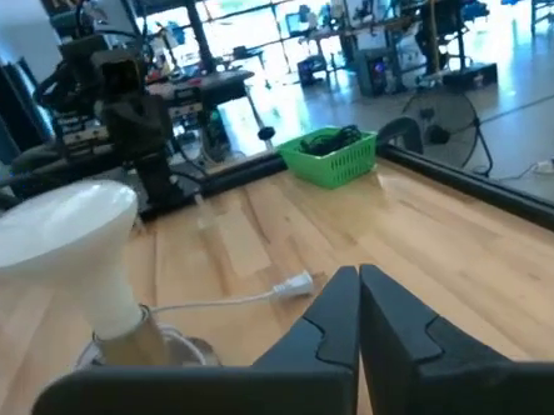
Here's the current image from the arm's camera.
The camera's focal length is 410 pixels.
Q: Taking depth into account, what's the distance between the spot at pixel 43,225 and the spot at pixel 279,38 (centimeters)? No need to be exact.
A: 512 cm.
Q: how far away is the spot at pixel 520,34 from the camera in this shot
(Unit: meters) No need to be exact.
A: 4.93 m.
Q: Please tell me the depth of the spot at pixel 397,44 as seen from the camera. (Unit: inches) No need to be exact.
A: 183 in.
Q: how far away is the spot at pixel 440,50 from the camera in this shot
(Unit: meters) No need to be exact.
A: 4.36 m.
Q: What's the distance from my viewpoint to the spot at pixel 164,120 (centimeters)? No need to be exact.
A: 53 cm.
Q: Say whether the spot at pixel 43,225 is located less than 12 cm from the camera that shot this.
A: No.
